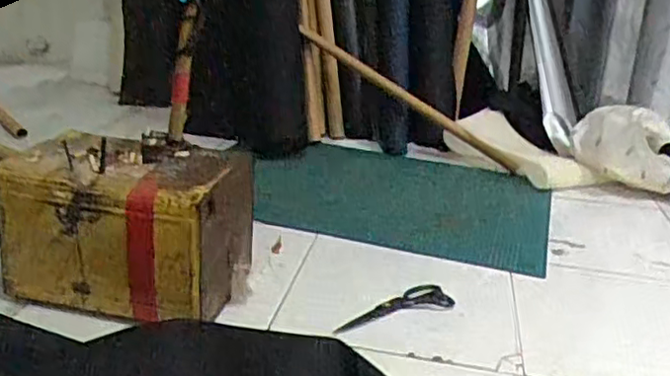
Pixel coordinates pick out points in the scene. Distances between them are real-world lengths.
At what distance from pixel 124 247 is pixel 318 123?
943 mm

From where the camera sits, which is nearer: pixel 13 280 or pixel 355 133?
pixel 13 280

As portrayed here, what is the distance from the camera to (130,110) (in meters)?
2.126

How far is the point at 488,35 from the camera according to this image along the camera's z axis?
2045 mm

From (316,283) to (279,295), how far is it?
0.077m

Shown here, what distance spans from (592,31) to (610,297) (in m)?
1.432

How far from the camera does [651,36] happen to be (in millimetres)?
2178

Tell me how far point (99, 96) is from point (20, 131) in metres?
0.478

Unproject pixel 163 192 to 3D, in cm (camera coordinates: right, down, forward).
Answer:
(-24.0, 0.7, 91.3)

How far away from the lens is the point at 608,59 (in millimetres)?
2443

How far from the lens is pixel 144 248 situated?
93.5cm

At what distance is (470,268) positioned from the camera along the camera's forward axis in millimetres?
1234

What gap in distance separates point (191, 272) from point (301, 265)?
34.6 cm

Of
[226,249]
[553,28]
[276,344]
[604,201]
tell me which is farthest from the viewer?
[553,28]

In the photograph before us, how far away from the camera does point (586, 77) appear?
2.624 m

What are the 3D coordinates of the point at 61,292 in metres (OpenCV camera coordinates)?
(-0.414, 0.158, 0.986)

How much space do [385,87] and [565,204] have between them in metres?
0.552

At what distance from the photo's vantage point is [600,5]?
86.94 inches

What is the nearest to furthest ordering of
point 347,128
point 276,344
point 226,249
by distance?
point 276,344, point 226,249, point 347,128

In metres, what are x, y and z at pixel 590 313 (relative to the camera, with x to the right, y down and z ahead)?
(0.497, 0.244, 1.280)

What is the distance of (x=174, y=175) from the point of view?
973 millimetres

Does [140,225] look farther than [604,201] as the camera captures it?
No

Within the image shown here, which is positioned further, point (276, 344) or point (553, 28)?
point (553, 28)
